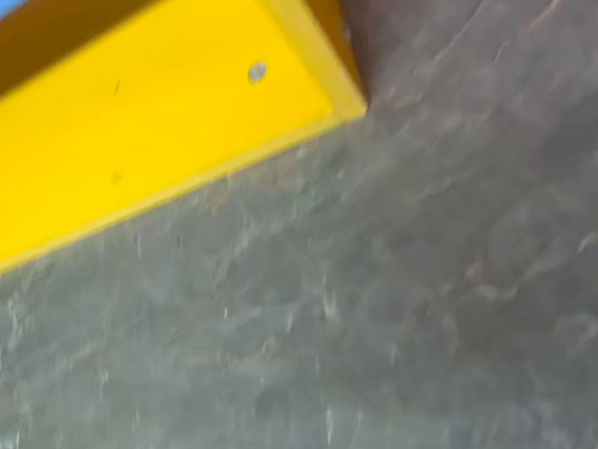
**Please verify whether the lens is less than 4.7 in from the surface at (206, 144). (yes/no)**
No.

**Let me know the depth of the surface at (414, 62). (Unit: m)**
0.255 m.

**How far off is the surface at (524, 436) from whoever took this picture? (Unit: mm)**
201 mm.

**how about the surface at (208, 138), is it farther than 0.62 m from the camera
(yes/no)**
No.

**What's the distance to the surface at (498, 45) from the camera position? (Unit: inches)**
9.6 in.

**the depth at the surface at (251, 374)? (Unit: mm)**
242 mm.

